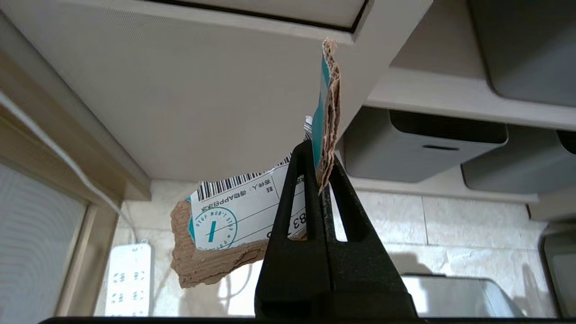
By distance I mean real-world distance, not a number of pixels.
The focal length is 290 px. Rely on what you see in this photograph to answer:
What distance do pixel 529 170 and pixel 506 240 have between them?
0.301 meters

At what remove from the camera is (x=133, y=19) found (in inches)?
11.28

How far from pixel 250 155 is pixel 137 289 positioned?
42.5cm

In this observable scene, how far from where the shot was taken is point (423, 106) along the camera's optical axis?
1.469 ft

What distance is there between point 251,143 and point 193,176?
278 millimetres

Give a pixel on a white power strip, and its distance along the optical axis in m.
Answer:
(128, 279), 0.686 m

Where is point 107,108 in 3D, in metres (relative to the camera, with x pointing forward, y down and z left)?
(0.441, -0.087, 0.275)

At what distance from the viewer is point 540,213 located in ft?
2.876

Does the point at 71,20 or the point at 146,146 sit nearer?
the point at 71,20

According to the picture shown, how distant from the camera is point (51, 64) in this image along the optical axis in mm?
348

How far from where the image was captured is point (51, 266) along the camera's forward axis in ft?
1.772

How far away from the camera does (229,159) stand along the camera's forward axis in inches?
24.76

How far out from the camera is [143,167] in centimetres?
69.9

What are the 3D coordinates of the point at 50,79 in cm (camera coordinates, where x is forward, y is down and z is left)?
(35.9, -10.6, 29.6)

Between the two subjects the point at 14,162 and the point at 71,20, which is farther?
the point at 14,162

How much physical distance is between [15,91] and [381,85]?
465 mm

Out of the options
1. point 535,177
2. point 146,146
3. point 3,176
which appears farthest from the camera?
point 535,177

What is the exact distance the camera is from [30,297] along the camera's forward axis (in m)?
0.493
